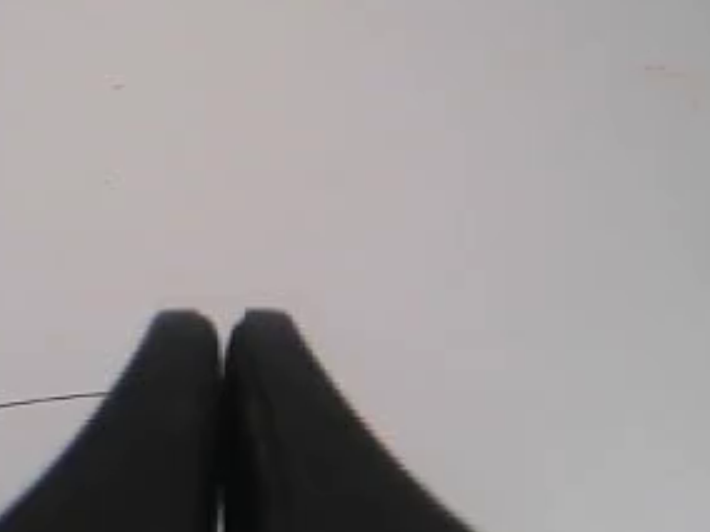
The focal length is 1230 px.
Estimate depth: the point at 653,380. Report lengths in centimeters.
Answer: around 37.6 centimeters
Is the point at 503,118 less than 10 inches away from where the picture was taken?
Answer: no
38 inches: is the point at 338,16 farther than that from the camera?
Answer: no
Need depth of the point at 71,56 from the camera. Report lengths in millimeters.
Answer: around 493 millimeters
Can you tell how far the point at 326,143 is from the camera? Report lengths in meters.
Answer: around 0.455 meters
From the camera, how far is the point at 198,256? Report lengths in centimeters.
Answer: around 40.5 centimeters
